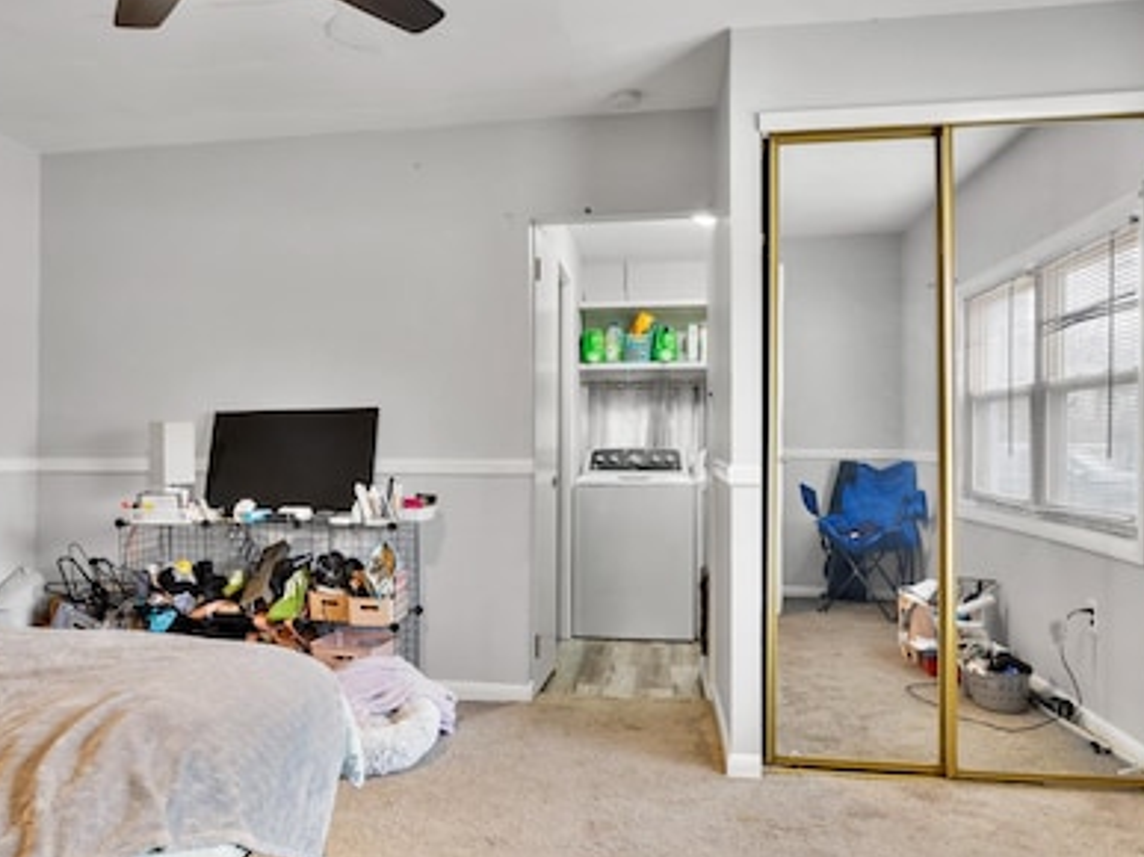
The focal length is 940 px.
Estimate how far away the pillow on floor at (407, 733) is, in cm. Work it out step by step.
Endpoints: (361, 755), (442, 723)
Physical size ~ 29.5 cm
Apparent size = sqrt((442 - 361)**2 + (755 - 723)**2) = 87 px
Depth = focal length * physical size / apparent size = 940 * 29.5 / 87 = 318.7 cm
